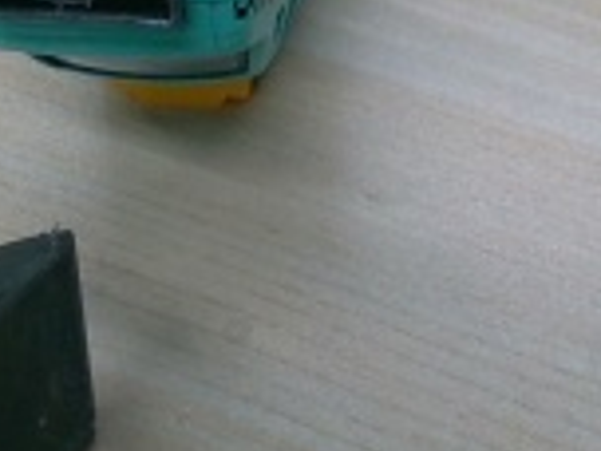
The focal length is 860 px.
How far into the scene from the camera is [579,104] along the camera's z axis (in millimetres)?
116

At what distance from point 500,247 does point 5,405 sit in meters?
0.062

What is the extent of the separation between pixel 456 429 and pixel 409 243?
2.4 cm

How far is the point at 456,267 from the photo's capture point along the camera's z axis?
10.7cm

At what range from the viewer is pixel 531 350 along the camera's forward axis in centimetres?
10.1

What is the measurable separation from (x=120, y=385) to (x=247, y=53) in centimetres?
4.2

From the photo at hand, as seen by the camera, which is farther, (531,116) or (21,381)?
(531,116)

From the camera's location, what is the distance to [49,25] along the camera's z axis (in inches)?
3.45

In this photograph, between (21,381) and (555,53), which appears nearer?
(21,381)

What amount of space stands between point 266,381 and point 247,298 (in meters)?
0.011

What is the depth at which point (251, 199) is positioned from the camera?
0.114 meters

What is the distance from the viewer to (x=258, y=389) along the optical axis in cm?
10.2

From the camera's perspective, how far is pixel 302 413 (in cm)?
10.0

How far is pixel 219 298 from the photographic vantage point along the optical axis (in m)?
0.108

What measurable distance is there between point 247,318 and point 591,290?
0.042 meters

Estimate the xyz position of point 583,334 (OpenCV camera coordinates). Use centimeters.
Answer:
(3.4, 1.3, 10.1)

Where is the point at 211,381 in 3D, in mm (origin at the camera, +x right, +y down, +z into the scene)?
(-10, 18, 103)

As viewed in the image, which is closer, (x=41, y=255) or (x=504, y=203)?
(x=41, y=255)

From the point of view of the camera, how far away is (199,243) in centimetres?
11.2

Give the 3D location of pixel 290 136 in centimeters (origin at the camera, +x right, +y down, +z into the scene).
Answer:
(-0.1, -1.2, 11.8)

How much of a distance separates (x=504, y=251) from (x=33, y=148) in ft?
0.214
